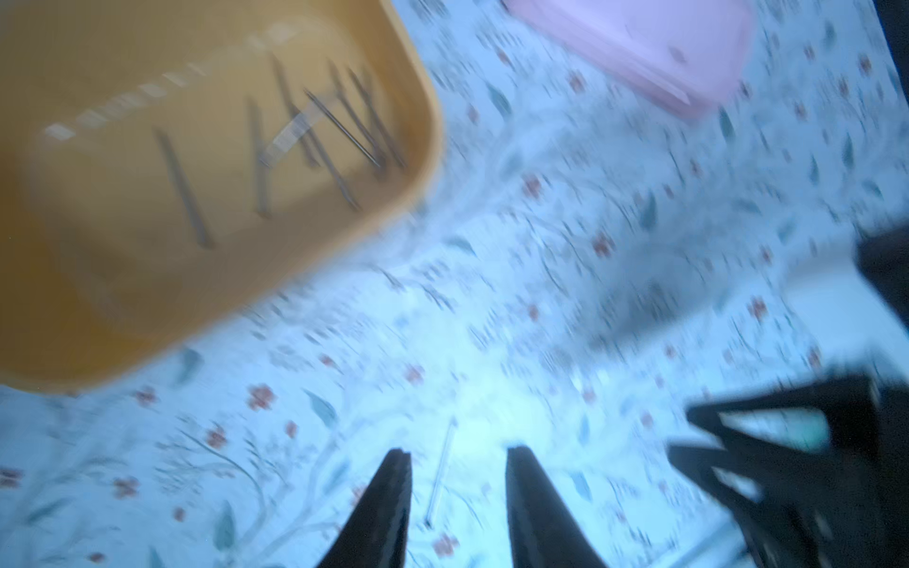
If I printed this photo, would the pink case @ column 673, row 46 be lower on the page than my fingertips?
No.
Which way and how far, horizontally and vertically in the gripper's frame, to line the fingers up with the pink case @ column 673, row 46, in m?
0.163 m right and 0.129 m up.
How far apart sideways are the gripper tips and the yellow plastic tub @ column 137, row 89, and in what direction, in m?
0.197 m left.
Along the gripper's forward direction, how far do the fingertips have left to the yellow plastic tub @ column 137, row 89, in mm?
166 mm.
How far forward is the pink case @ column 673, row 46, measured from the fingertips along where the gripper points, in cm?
22.4 cm.
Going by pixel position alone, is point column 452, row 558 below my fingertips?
Yes.
